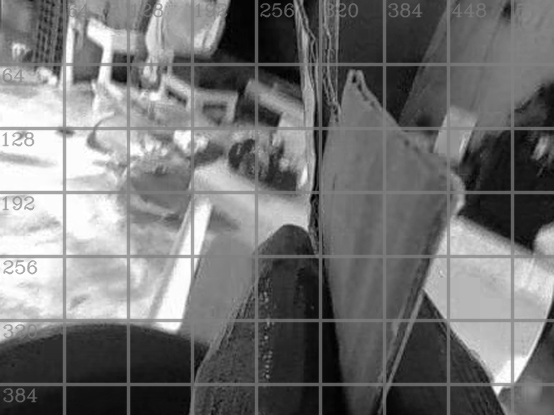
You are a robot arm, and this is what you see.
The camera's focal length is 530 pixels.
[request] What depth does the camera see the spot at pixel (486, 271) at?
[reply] 41.9 inches
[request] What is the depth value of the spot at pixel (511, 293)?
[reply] 39.8 inches
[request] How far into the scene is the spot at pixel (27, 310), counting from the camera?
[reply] 48.1 inches
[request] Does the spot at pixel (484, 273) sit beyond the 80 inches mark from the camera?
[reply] No
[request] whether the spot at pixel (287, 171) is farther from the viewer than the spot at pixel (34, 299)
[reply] No
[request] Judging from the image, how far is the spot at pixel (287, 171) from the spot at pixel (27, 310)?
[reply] 27.4 inches
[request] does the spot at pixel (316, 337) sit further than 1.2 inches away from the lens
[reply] Yes
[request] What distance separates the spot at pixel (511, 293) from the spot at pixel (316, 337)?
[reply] 41.7 inches
